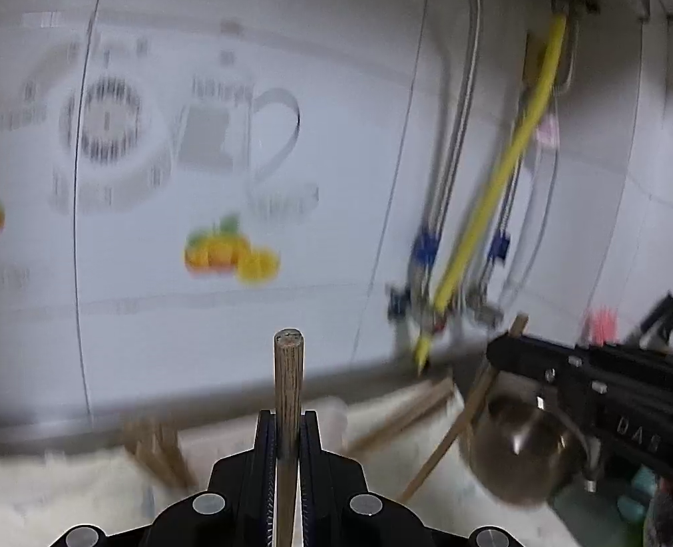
Q: Is the surface at (605, 255) nearer the camera than the surface at (36, 219), or is it the reverse?
A: the surface at (36, 219)
Q: how about the surface at (481, 271), is it farther than 30 centimeters from the camera
(yes/no)
A: yes
Q: Say how far the surface at (63, 130) is from the surface at (36, 219).
A: 7.4 centimeters
